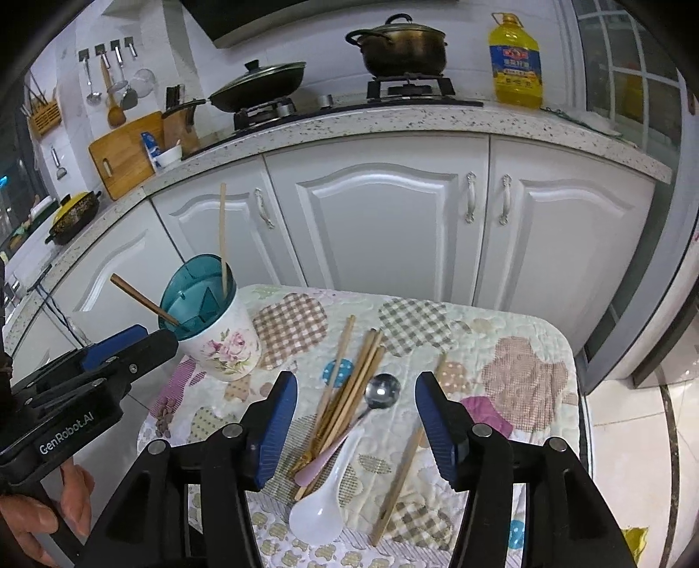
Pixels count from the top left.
<question>What distance is there between the white soup spoon located at (321, 503) and the patchwork cloth located at (524, 380) (cm)?</question>
<answer>26.4 cm</answer>
<question>Tell me the distance between the single chopstick located at (400, 474) and the floral utensil holder located at (221, 345). Answer in cm.</question>
<answer>24.4 cm</answer>
<question>How far back from the lens is the single chopstick located at (400, 474) (cm)?</question>
<answer>23.0 cm</answer>
<question>Could you estimate how much farther the surface at (262, 254) is from the camera than the patchwork cloth located at (524, 380) (cm)?</question>
<answer>41.4 cm</answer>
<question>Between the pink-handled utensil located at (321, 459) and the metal spoon located at (383, 390), how far is it (cm)?</question>
<answer>10.1 cm</answer>
<question>what is distance of the floral utensil holder located at (221, 345) to the camera
Answer in cm.</question>
<answer>29.1 cm</answer>
<question>What's nearer the camera in this picture, the metal spoon located at (383, 390) or the white soup spoon located at (321, 503)?</question>
<answer>the white soup spoon</answer>
<question>How far away from the viewer does the pink-handled utensil located at (321, 459) sit (cm)?</question>
<answer>24.5 cm</answer>
